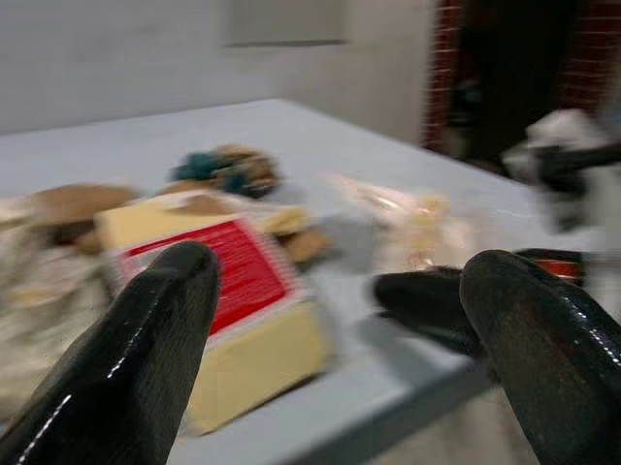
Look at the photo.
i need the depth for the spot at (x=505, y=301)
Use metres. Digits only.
0.083
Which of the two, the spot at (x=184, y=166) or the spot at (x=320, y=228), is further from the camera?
spot at (x=184, y=166)
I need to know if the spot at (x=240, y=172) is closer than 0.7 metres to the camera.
yes
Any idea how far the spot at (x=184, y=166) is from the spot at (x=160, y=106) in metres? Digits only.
0.528
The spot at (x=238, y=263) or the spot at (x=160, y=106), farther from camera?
spot at (x=160, y=106)
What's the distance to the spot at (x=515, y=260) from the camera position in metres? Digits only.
0.088
